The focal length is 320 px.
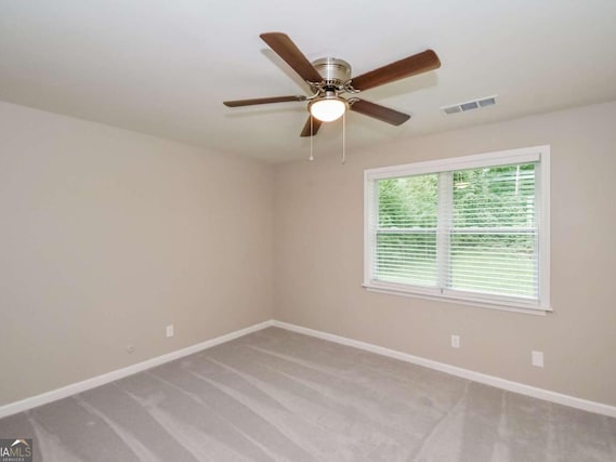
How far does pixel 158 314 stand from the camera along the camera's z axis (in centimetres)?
355

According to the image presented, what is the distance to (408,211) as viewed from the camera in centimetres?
368

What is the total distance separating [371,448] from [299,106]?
101 inches

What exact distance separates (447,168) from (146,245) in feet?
10.7

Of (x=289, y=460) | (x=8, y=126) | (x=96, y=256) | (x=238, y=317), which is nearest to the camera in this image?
(x=289, y=460)

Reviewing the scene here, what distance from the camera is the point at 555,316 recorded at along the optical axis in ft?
9.00

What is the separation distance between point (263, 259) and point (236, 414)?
2495mm

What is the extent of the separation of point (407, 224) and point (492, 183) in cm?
95

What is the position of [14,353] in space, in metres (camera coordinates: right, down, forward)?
(-2.36, 0.99, 2.60)

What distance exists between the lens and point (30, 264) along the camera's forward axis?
2687 mm

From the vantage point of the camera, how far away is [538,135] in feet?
9.21

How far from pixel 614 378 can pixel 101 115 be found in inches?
189

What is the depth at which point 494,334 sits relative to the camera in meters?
3.04

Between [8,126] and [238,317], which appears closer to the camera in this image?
[8,126]

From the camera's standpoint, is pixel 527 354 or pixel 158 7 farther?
pixel 527 354

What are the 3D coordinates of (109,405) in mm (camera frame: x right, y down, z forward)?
(-1652, 1455, 2688)

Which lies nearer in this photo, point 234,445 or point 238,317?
point 234,445

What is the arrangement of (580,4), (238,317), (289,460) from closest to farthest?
(580,4) → (289,460) → (238,317)

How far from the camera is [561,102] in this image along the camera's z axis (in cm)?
253

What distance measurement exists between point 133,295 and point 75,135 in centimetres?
162

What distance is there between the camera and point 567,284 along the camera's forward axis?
269cm

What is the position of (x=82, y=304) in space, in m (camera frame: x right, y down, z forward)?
(-2.08, 0.68, 2.98)

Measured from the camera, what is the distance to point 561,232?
107 inches
